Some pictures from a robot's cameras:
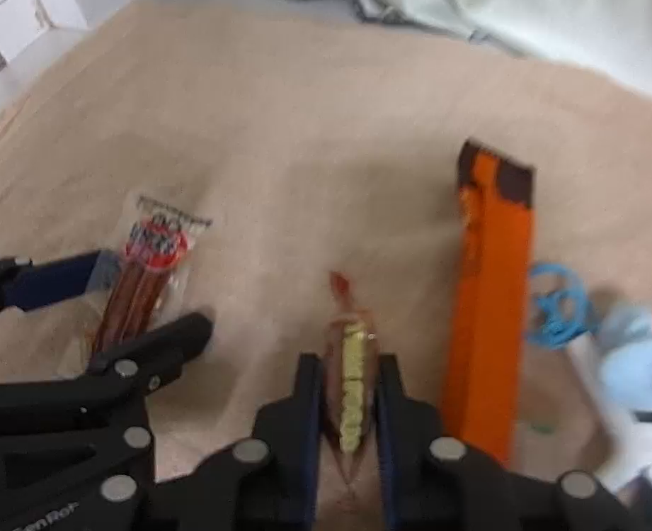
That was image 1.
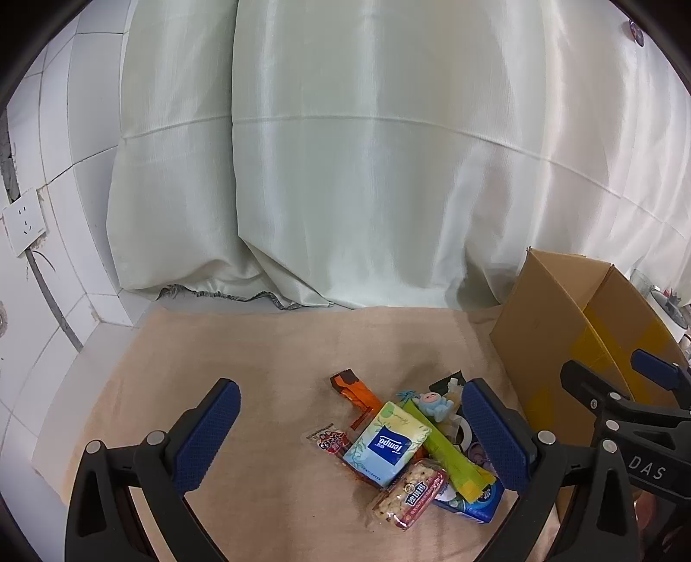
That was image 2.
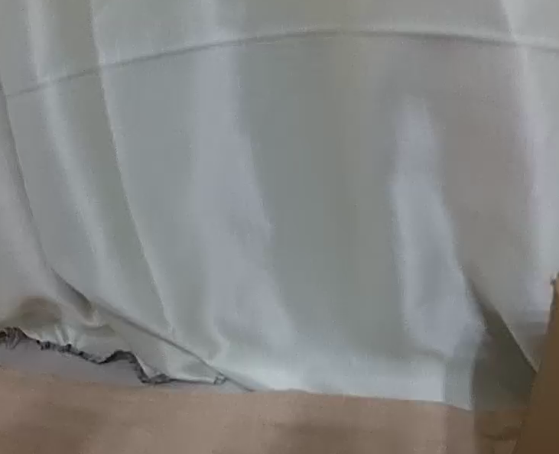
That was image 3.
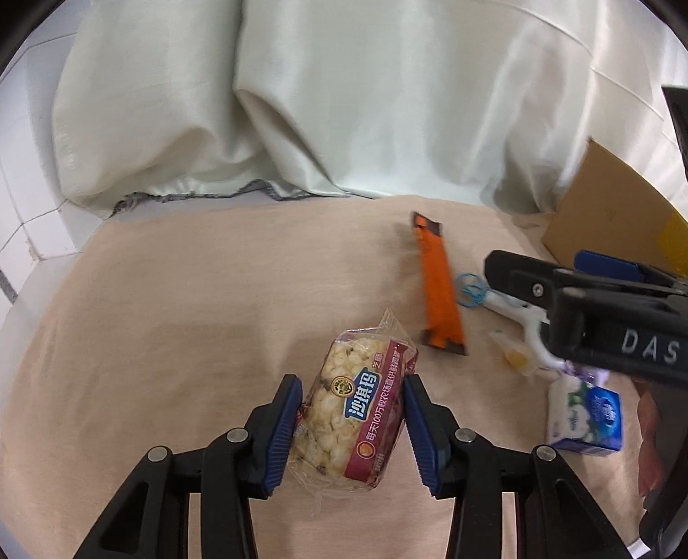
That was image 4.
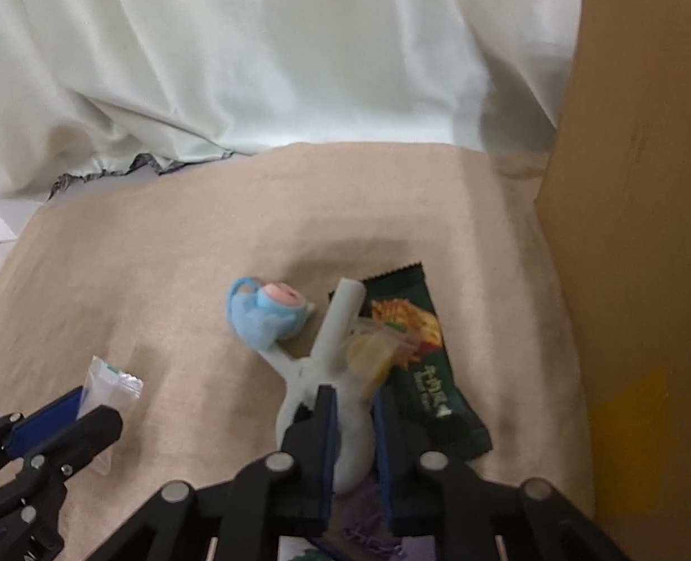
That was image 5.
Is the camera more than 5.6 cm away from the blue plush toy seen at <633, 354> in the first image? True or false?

true

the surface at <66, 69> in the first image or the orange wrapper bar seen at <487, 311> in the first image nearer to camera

the orange wrapper bar seen at <487, 311> in the first image

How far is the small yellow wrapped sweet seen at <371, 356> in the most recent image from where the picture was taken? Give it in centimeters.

13.2 cm

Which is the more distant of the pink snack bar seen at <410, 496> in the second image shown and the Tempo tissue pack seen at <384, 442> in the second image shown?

the Tempo tissue pack

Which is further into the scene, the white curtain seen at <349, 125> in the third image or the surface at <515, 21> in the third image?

the white curtain seen at <349, 125> in the third image

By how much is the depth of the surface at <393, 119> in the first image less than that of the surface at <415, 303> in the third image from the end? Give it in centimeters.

15.2 cm

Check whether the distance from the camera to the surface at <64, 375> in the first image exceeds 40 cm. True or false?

false

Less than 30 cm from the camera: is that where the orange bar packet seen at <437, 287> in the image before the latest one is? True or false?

true

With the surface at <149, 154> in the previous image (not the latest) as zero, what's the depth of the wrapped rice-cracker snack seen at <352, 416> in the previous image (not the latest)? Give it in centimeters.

-14.3 cm

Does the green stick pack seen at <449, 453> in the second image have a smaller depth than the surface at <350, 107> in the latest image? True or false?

true

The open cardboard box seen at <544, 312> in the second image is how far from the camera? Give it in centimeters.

24.5 cm

